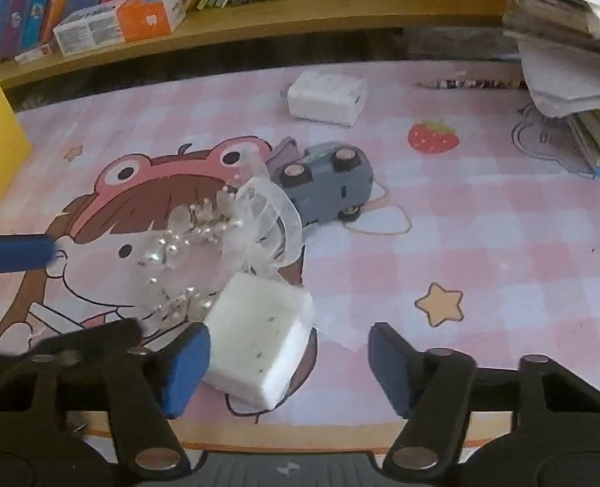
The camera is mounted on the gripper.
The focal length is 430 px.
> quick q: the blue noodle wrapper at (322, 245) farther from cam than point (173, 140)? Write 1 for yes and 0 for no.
No blue noodle wrapper in view, so I can't say.
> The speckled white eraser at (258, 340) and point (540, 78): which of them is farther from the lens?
Point (540, 78).
